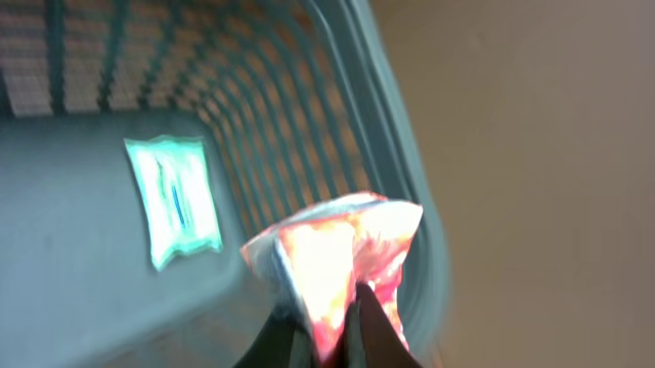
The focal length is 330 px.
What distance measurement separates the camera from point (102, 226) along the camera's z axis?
12.62 inches

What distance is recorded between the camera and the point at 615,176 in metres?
0.403

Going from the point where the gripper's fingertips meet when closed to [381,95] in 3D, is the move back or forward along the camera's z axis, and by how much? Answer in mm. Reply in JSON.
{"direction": "forward", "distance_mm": 157}

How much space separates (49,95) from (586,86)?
22.17 inches

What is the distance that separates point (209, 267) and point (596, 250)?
0.492m

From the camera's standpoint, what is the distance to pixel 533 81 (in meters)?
0.441

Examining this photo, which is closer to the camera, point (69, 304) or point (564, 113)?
point (69, 304)

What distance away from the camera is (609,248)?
1.391ft

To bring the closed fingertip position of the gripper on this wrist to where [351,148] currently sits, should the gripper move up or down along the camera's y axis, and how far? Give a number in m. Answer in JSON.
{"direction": "up", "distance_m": 0.064}

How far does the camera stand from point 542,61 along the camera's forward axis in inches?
16.90

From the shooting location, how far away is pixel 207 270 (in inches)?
14.68

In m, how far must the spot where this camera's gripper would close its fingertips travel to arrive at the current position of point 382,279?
0.024

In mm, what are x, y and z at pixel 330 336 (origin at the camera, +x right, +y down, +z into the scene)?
(0, 34, 74)

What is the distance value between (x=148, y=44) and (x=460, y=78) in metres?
0.429

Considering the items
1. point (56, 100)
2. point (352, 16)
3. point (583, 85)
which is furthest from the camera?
point (583, 85)

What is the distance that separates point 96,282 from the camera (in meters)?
0.309

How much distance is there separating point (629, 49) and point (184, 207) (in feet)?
1.737

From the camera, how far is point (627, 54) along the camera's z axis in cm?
37.2

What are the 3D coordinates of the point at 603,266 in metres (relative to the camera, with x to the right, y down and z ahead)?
(0.362, 0.108, 0.433)

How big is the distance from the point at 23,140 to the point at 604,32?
2.020ft

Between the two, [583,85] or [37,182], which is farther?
[583,85]

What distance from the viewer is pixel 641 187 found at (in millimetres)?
389

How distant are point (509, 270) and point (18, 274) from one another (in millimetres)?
603

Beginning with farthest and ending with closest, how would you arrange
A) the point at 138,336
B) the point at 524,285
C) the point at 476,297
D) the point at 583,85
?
the point at 476,297 → the point at 524,285 → the point at 583,85 → the point at 138,336

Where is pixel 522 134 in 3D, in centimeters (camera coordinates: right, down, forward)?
(27.4, -7.1, 46.6)

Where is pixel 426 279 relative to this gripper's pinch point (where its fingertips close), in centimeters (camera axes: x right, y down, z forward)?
(7.2, 3.6, 14.7)

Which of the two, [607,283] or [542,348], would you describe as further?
[542,348]
